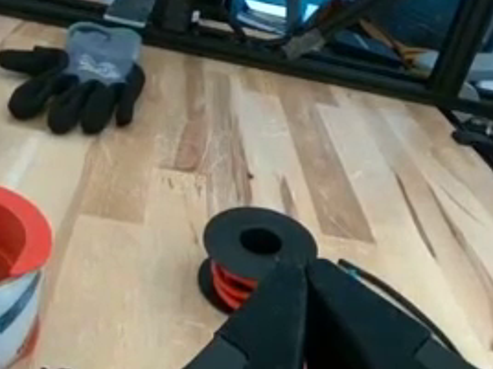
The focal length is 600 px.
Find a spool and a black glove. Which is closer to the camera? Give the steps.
Spool: at (254, 239), depth ≈ 36.5 cm
Black glove: at (94, 92), depth ≈ 52.2 cm
Depths: 36.5 < 52.2
Closer to the camera: spool
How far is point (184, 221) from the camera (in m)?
0.418
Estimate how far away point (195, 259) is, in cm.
38.3
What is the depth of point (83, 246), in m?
0.368
